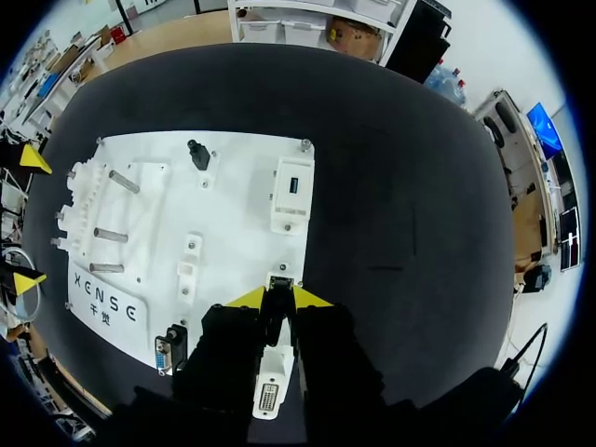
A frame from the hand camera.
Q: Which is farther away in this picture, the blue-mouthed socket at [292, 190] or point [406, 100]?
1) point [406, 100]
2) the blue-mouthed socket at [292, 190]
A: 1
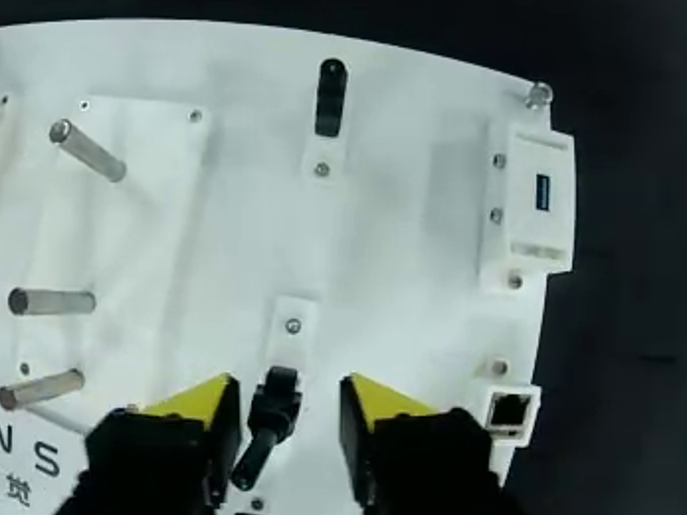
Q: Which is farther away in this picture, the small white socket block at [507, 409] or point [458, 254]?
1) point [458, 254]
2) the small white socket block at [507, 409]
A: 1
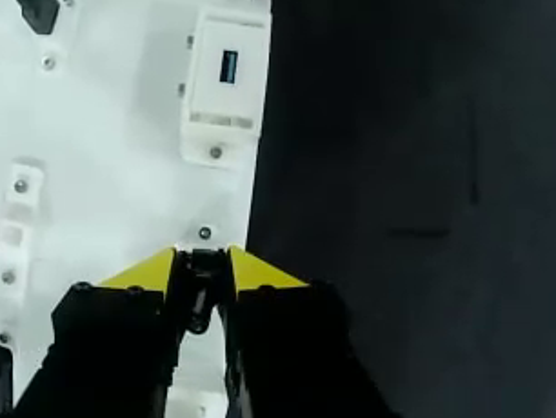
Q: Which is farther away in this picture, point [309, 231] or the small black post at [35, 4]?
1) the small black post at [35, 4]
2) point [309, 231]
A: 2
